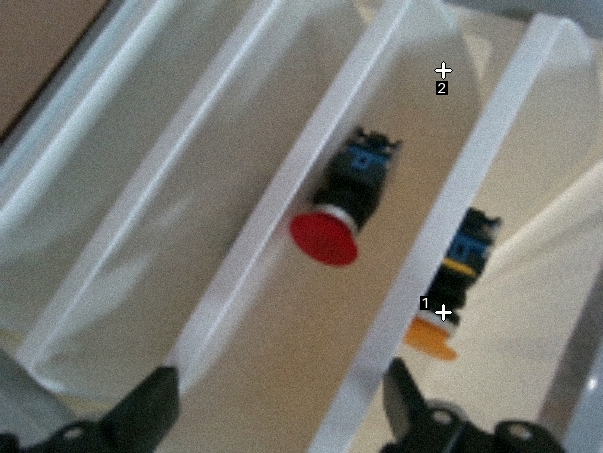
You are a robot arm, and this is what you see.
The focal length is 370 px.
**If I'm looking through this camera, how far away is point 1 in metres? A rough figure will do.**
Around 0.19 meters

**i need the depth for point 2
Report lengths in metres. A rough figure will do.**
Around 0.21 meters

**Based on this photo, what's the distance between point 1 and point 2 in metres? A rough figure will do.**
Around 0.14 meters

